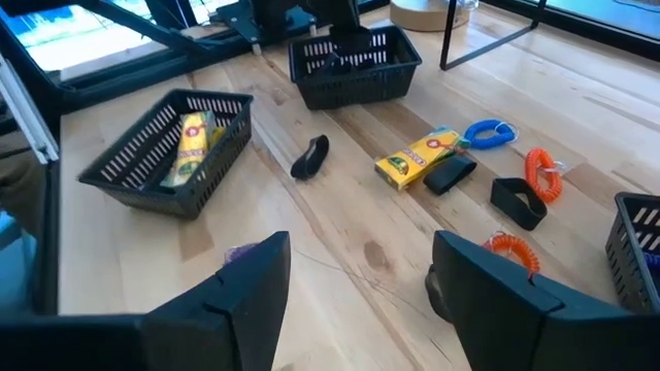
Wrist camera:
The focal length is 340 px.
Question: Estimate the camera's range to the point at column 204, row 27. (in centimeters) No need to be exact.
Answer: Around 65 cm.

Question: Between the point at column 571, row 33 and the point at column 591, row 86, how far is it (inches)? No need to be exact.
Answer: Around 6 in.

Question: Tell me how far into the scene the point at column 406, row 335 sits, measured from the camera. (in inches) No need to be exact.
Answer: Around 9 in.

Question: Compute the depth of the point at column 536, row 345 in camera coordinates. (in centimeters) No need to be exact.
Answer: Around 6 cm.

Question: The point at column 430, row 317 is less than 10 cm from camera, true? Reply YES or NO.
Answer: NO.

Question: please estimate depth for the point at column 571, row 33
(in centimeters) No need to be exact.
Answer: Around 51 cm.

